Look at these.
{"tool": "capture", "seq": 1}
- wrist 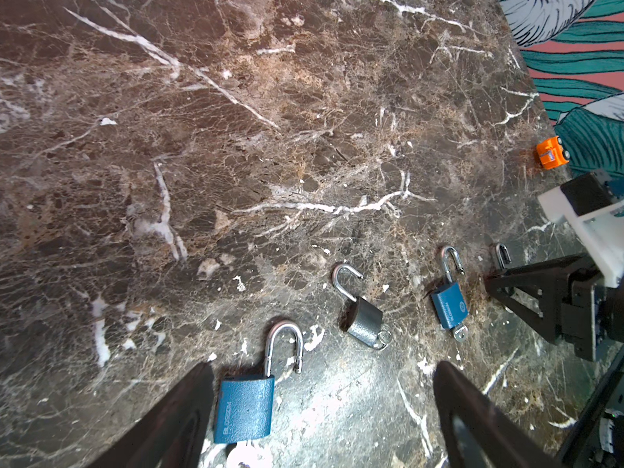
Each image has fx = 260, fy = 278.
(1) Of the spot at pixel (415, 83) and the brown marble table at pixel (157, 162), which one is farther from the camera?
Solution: the spot at pixel (415, 83)
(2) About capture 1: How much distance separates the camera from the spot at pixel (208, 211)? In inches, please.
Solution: 8.2 inches
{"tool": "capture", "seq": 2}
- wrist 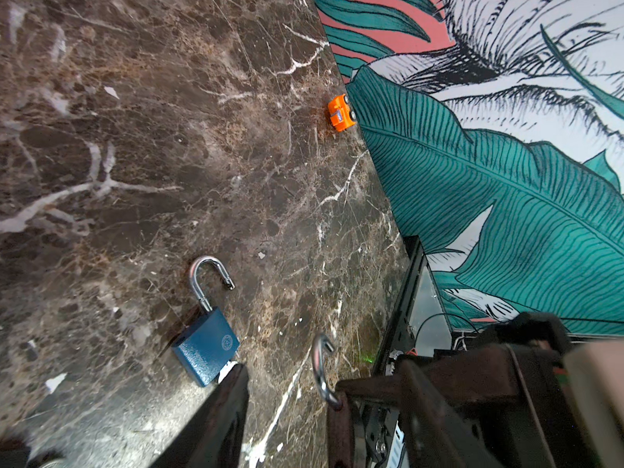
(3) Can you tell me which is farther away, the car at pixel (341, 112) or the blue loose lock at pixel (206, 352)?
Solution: the car
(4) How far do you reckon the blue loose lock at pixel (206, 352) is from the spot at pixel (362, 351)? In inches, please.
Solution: 9.2 inches
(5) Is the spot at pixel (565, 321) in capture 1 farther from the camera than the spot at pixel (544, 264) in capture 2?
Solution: no
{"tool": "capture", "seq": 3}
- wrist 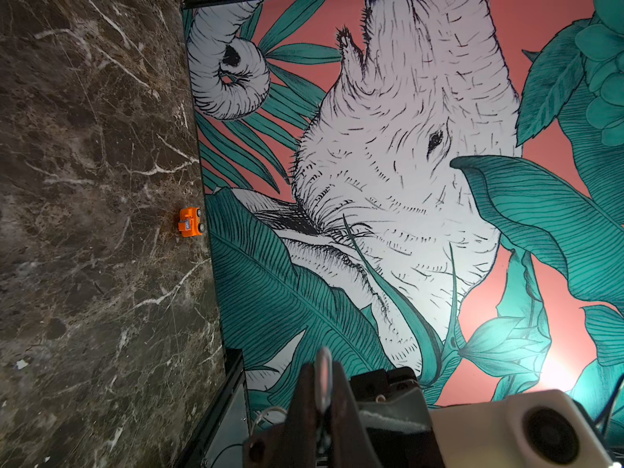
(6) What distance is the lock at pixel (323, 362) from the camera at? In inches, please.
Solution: 3.3 inches
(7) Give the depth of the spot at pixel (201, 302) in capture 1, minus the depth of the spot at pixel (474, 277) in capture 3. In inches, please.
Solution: -14.6 inches
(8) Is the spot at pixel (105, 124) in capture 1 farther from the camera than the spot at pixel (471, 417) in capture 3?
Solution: yes
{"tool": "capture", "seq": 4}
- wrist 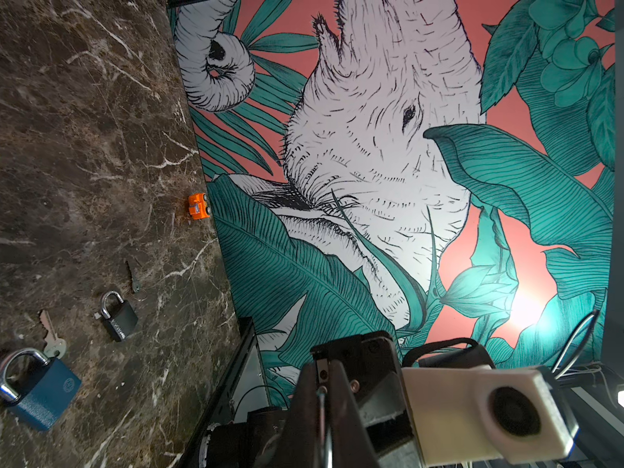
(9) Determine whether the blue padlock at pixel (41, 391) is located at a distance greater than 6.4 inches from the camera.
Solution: yes
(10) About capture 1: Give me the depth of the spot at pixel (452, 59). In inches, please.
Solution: 14.8 inches
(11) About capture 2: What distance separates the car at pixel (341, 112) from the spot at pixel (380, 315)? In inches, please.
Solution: 11.6 inches
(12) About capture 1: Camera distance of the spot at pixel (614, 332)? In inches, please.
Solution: 8.5 inches
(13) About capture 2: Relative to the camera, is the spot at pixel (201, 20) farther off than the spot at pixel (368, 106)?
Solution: no
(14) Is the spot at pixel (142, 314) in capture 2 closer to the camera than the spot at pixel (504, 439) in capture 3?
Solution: no
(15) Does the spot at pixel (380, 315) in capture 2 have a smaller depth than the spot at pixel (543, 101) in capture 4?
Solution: yes
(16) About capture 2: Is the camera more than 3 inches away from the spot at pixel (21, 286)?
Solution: yes
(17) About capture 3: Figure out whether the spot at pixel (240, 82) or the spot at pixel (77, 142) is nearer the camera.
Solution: the spot at pixel (77, 142)
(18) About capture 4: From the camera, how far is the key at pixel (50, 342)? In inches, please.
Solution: 9.3 inches
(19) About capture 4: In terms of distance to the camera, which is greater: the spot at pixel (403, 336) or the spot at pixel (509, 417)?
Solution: the spot at pixel (403, 336)
